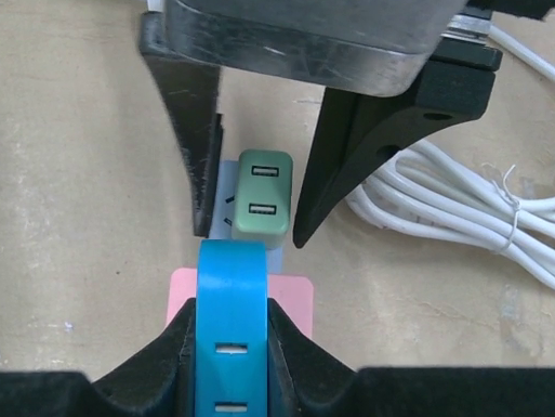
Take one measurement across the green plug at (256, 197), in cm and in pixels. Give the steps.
True size: about 2.5 cm
Edges: (235, 196), (290, 201)
Size in pixels = sqrt((290 - 235)^2 + (201 - 196)^2) = 55 px
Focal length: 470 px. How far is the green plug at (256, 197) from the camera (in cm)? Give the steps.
Distance = focal length * true size / size in pixels = 470 * 2.5 / 55 = 21.4 cm
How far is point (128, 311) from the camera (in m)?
0.27
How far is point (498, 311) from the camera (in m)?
0.28
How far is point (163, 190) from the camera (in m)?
0.29
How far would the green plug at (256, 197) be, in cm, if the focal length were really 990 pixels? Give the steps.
Distance = focal length * true size / size in pixels = 990 * 2.5 / 55 = 45.0 cm
